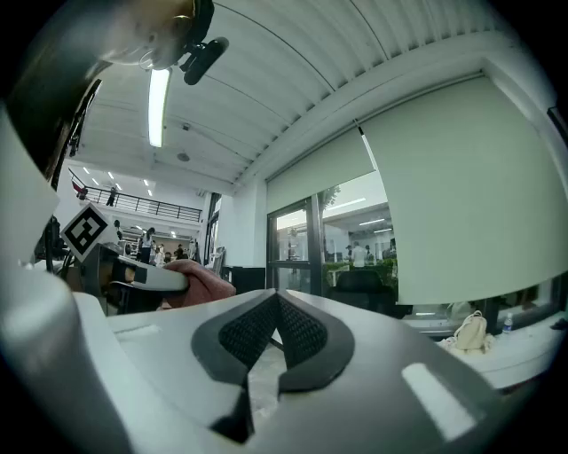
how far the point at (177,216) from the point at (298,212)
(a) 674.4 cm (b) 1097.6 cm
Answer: (a) 674.4 cm
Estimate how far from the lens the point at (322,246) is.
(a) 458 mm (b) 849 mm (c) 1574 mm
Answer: (c) 1574 mm
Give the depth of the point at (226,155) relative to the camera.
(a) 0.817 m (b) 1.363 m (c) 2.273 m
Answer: (c) 2.273 m
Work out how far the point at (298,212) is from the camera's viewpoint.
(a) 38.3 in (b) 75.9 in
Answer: (b) 75.9 in
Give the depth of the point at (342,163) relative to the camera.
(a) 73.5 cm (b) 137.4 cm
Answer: (b) 137.4 cm
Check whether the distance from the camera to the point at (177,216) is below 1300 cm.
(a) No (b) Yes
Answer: (b) Yes
